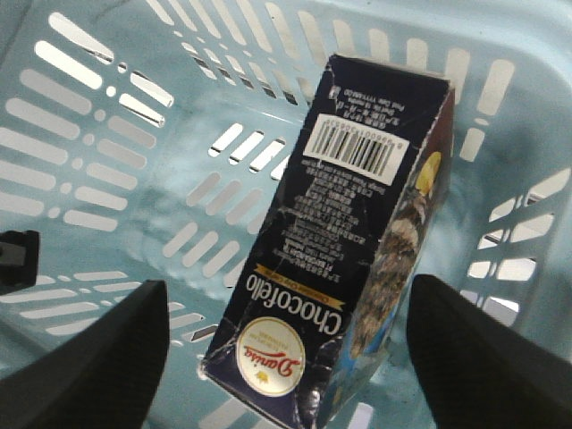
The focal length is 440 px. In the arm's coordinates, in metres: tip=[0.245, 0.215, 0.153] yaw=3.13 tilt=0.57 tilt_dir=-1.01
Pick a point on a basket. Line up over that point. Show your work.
Basket: at (154, 113)
Going straight down, the gripper lands at: (299, 304)
Offset right in the image: about -0.151 m
Offset up in the image: about 0.112 m
Image right, in the arm's axes = (cos(yaw), sin(yaw)) = (cos(3.13), sin(3.13)) = (-1.000, 0.012)
Image up, in the arm's axes = (-sin(yaw), cos(yaw)) = (-0.012, -1.000)
Move = offset right * image right + offset up * image up = -0.151 * (-1.000, 0.012) + 0.112 * (-0.012, -1.000) = (0.150, -0.114) m
New position = tip + move = (0.245, 0.215) + (0.150, -0.114) = (0.395, 0.101) m
Distance to move = sqrt(0.150^2 + (-0.114)^2) = 0.188 m
Lined up before the move (within 0.02 m)? 0.188 >= 0.02, so no
